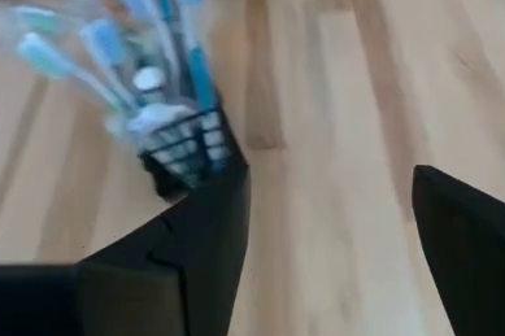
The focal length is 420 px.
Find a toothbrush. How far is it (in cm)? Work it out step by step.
Location: (51, 61)
Opposite edges: (19, 40), (120, 110)
Size in the image = √((120 - 19)² + (110 - 40)²) = 123 px
Real size ≈ 7.2 cm
Distance = focal length × real size / size in the image = 420 × 7.2 / 123 = 24.6 cm
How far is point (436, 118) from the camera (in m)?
0.41
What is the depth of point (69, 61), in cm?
24.6
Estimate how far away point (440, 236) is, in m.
0.09
